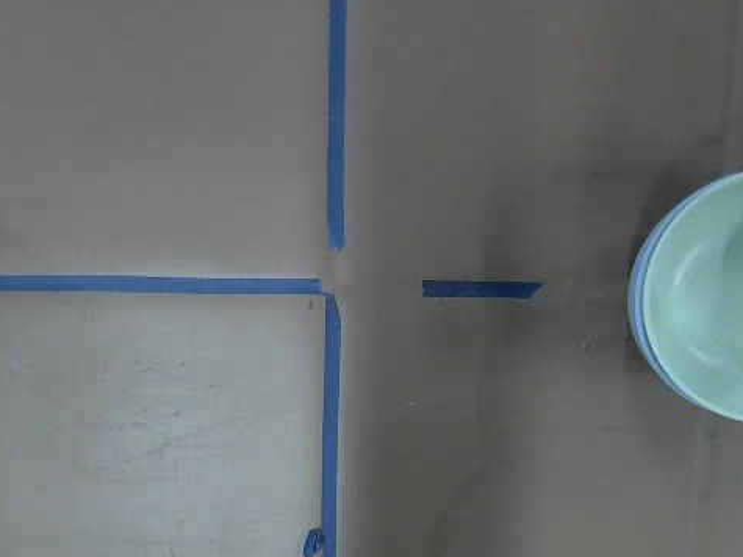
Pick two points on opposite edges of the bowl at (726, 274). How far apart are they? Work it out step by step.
Actual span ~ 12.9 cm
Edge pixels: (725, 177), (725, 415)
Apparent span = 415 - 177 = 238 px
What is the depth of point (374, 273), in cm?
45.3
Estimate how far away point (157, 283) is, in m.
0.456
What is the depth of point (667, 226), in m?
0.391
